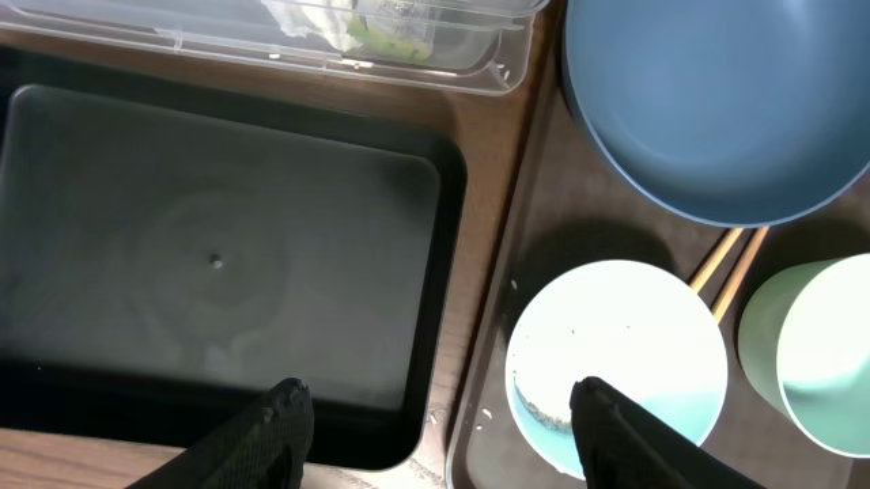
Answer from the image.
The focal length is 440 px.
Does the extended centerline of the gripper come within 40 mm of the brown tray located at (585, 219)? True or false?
false
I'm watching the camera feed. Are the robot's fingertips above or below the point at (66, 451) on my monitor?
above
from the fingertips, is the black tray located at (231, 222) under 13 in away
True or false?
true
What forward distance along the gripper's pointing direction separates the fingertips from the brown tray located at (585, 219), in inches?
7.6
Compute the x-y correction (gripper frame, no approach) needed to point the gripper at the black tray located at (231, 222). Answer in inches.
4.9 left and 1.3 down
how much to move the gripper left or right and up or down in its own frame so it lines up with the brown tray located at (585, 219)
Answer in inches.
3.7 right and 1.5 down
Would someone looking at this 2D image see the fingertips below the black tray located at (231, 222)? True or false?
true
